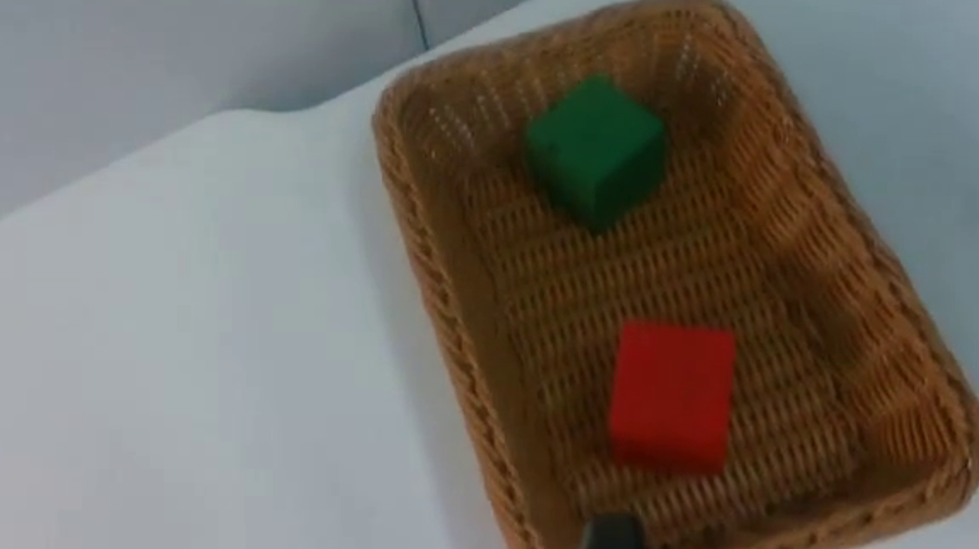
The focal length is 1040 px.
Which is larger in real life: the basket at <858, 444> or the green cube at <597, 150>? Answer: basket
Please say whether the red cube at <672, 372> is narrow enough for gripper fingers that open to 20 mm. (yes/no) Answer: No.
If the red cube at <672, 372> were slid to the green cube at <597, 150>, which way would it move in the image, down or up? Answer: up
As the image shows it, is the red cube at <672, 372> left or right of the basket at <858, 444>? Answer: left
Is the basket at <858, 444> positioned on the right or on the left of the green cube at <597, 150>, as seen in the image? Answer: right
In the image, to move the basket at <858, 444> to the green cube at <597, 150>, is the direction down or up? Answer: up
